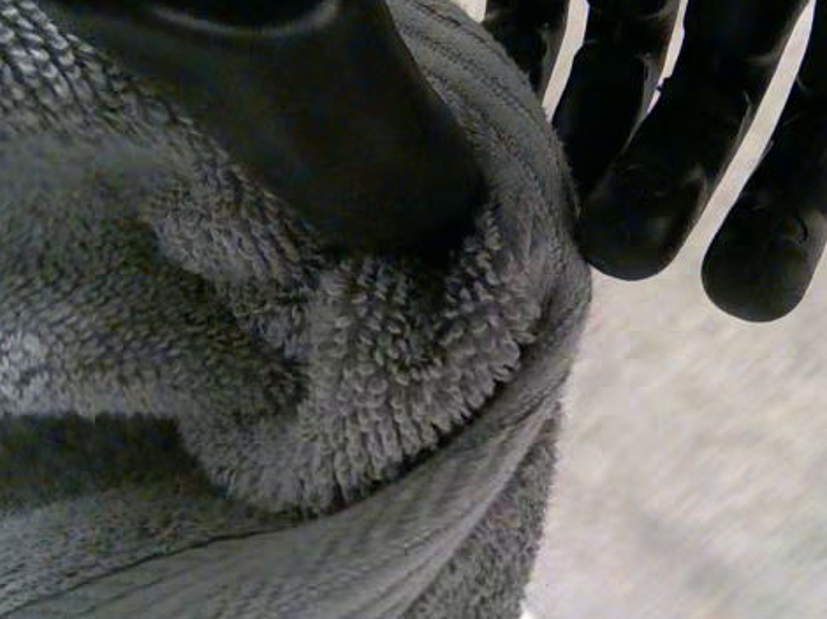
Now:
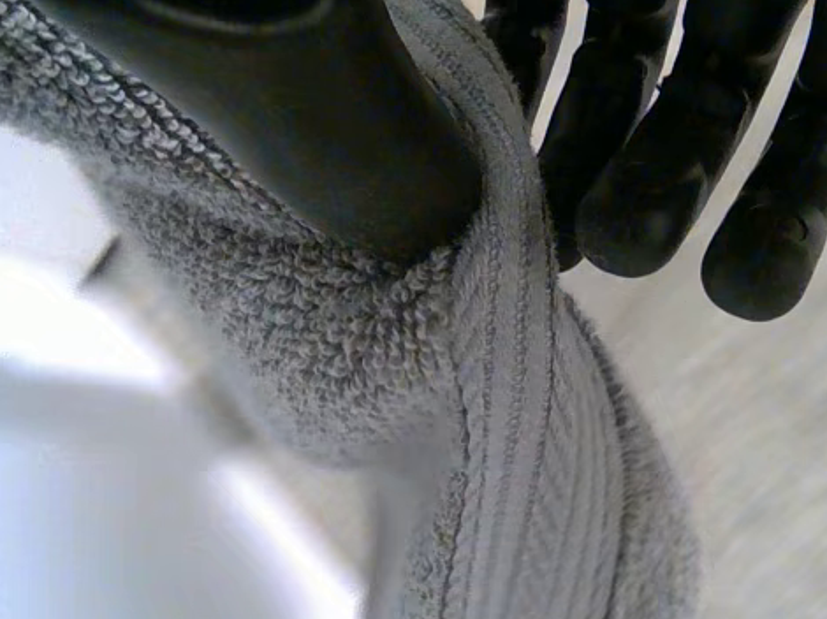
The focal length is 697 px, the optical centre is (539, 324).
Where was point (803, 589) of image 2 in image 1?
[675, 403]
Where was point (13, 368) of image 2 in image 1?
out of view
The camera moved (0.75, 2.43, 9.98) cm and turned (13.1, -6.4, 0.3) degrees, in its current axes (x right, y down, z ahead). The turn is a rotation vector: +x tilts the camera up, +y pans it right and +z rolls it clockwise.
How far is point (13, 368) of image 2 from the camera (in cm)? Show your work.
Match in image 1: out of view, so can't triangulate
Depth by eye ≈ 62.0 cm
